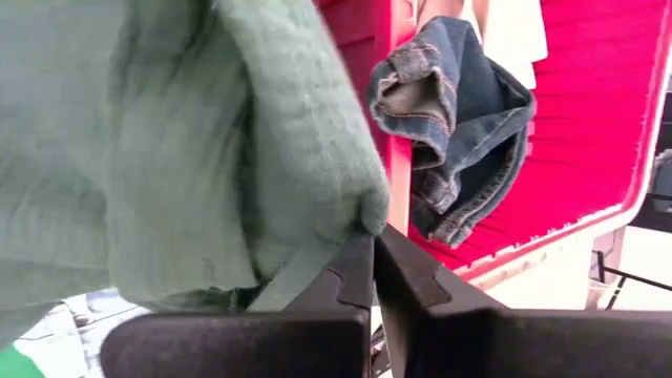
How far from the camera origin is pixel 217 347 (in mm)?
35

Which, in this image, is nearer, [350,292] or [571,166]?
[350,292]

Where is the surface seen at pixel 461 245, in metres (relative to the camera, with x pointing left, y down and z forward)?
(-0.110, 0.048, 0.298)

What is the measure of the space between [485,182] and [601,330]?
8.83 inches

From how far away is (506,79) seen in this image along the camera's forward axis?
23.3 centimetres

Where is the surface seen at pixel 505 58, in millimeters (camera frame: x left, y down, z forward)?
(-210, -162, 418)

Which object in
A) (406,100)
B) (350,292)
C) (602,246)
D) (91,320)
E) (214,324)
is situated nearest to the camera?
(214,324)

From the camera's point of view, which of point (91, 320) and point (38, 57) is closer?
point (38, 57)

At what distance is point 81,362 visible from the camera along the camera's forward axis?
253 millimetres

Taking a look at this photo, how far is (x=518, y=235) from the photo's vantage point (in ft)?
1.06

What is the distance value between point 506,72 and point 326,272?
22.3 centimetres

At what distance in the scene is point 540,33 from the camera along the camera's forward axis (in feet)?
1.47

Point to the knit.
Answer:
(294, 167)

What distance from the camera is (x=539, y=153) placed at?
1.623 feet

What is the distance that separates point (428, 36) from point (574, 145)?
16.29 inches

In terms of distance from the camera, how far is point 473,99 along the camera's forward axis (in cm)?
22.9

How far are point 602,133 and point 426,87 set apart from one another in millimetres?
409

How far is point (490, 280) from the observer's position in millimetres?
269
